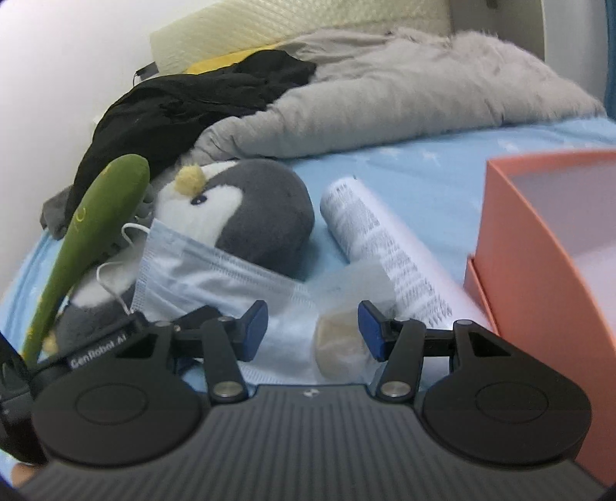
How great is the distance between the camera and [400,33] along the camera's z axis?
0.84 meters

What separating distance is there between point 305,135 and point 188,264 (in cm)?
28.0

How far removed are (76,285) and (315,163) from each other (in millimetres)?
343

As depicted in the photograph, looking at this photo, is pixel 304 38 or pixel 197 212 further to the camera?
pixel 304 38

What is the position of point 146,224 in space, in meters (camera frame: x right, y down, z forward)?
(-0.140, -0.012, 0.213)

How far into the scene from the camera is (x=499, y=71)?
514 mm

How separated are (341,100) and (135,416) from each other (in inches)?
16.67

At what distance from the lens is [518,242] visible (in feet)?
0.41

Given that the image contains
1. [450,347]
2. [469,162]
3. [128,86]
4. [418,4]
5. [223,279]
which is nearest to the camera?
[450,347]

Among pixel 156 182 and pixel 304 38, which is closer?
pixel 156 182

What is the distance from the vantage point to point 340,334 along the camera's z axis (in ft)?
0.54

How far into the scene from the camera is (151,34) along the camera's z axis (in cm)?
122.7

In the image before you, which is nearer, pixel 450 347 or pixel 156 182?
pixel 450 347

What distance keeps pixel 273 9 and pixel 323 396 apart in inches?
68.83

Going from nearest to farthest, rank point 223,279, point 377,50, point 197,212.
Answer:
point 223,279, point 197,212, point 377,50

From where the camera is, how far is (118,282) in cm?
19.9

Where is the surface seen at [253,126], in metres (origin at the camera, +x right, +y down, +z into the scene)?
(-0.087, -0.163, 0.391)

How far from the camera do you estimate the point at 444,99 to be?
0.36 m

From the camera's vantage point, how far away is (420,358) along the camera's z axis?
68 millimetres

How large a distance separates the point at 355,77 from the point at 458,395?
494 mm

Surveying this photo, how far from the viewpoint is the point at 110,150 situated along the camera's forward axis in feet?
1.16

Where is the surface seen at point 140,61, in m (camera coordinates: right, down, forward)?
(-1.133, -1.166, 1.361)

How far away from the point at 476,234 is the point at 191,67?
66.85 inches
